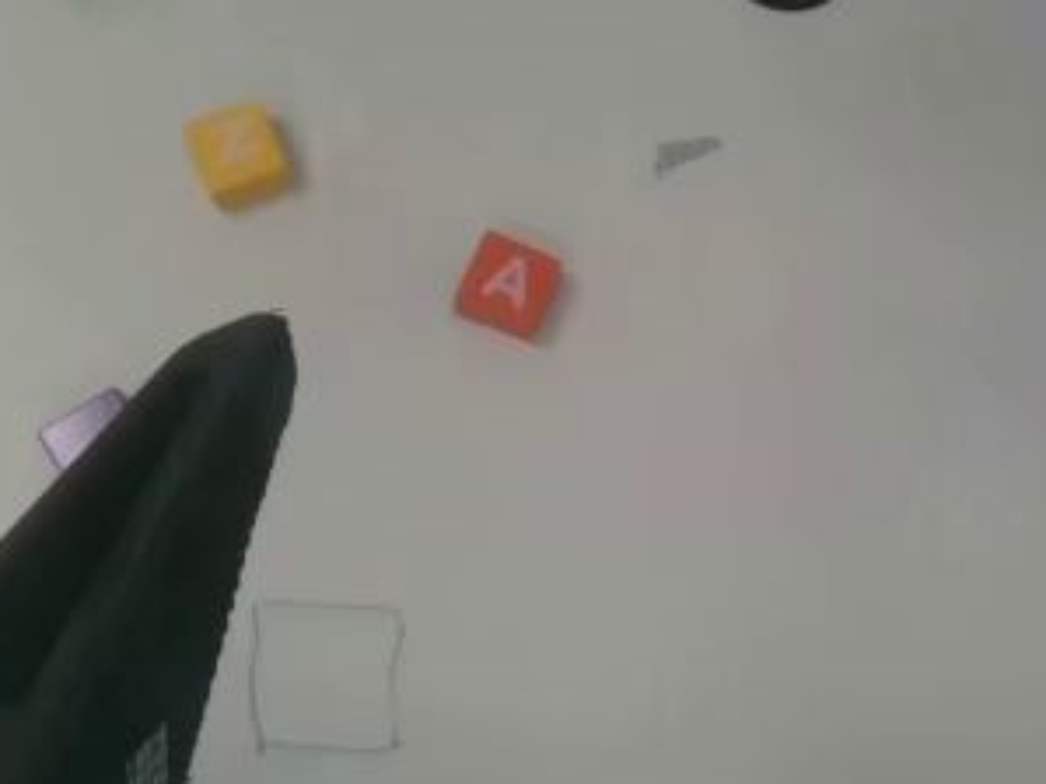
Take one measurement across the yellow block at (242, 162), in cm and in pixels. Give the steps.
Physical size ≈ 3.5 cm
Endpoints: (221, 109), (256, 197)
Apparent size = √((256 - 221)² + (197 - 109)²) = 95 px
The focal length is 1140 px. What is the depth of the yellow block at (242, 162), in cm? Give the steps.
Distance = focal length · physical size / apparent size = 1140 · 3.5 / 95 = 42.0 cm
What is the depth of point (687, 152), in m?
0.44
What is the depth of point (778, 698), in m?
0.40
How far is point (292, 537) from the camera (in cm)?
39.5
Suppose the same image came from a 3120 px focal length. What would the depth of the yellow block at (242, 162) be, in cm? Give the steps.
Distance = focal length · physical size / apparent size = 3120 · 3.5 / 95 = 114.9 cm
